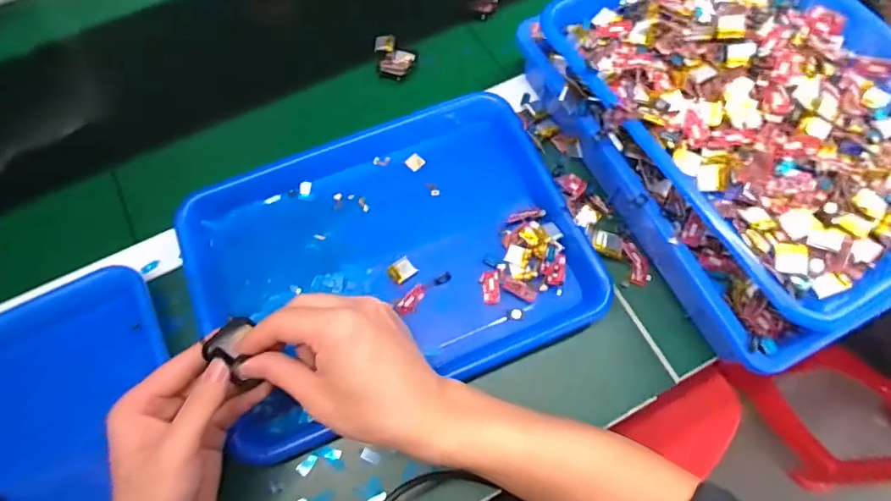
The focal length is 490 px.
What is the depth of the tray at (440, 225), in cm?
44.4
